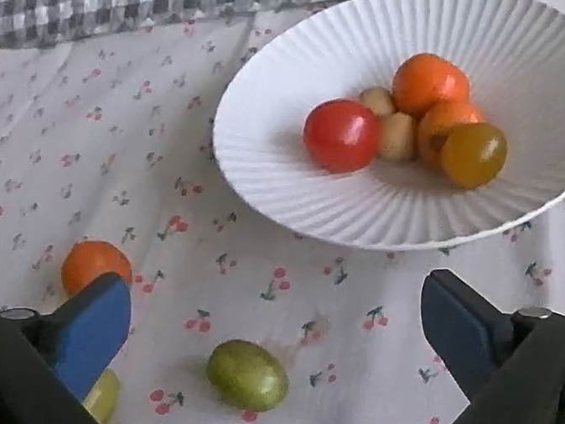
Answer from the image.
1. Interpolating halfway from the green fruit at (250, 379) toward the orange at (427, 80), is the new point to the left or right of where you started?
Right.
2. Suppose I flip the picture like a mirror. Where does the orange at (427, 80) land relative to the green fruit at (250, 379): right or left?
Left.
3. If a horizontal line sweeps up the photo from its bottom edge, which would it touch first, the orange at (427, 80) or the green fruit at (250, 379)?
The green fruit.
